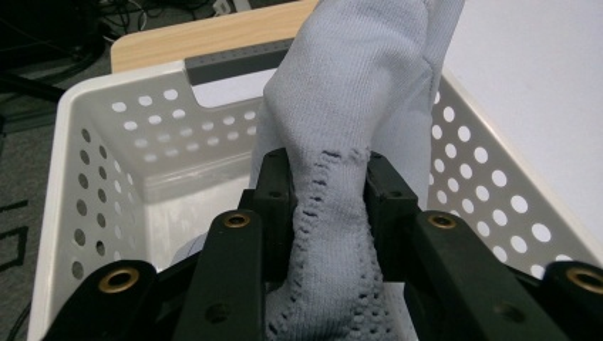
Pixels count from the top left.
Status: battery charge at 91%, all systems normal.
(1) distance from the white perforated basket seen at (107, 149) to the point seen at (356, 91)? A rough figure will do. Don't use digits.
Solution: Six inches
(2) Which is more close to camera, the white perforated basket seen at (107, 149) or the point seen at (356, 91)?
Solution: The point seen at (356, 91)
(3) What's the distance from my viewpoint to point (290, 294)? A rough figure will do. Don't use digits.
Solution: Three inches
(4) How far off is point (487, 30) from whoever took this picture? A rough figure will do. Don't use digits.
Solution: Thirteen inches
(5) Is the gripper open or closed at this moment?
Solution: The gripper is closed on the item between its jaws.
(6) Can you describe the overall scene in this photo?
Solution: A black gripper with brass-coloured fittings is holding up a pale grey-blue knitted fabric item with small holes in it. Behind and below it is a white plastic basket with round holes in its sides. A light wood surface, a pale white surface and a dark floor with some cables are visible around the basket.
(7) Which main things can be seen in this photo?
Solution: Gripper, knitted fabric, perforated basket, cables, table surfaces
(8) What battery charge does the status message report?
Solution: The status message reports a battery charge of 91%.
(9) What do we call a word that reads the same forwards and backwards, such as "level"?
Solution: A word that reads the same in both directions is called a palindrome.
